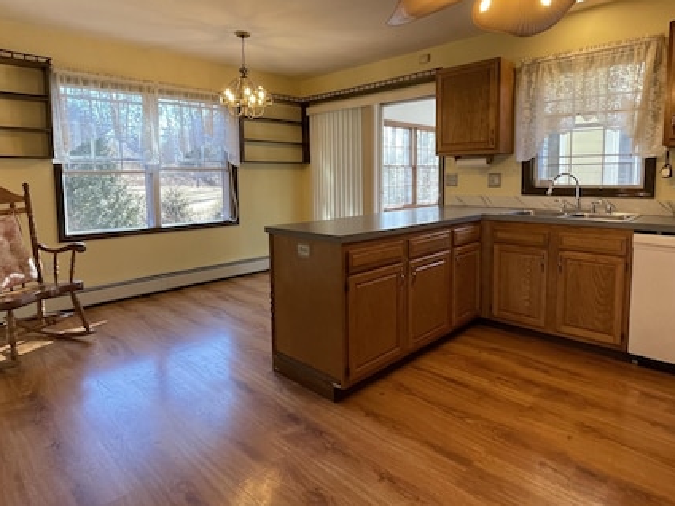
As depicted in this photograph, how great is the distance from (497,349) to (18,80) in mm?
4353

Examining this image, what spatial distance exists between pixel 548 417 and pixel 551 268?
1150mm

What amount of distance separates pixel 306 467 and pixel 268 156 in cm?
409

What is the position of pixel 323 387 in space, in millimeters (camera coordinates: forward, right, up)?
(2483, -68, -734)

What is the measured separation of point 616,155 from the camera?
125 inches

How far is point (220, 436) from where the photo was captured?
2.14 metres

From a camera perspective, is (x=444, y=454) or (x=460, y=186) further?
(x=460, y=186)

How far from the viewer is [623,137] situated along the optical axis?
10.2 feet

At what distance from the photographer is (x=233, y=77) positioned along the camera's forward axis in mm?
4830

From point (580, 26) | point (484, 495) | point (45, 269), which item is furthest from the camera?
point (45, 269)

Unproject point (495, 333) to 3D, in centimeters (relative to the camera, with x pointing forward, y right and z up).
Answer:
(334, 122, -60)

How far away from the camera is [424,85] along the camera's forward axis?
164 inches

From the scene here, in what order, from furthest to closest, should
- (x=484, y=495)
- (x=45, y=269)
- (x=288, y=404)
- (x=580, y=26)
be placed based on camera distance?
(x=45, y=269) → (x=580, y=26) → (x=288, y=404) → (x=484, y=495)

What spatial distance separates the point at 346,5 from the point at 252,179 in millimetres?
2647

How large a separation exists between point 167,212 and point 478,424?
12.3 ft

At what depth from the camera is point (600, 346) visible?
2865mm

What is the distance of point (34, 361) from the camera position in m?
3.01

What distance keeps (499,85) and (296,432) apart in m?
2.91

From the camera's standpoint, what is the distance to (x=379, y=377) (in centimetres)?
266

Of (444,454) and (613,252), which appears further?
(613,252)

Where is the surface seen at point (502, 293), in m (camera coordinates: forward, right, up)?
(3.28, 1.26, -0.30)

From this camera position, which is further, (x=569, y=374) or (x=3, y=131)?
(x=3, y=131)

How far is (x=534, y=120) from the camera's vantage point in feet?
11.2
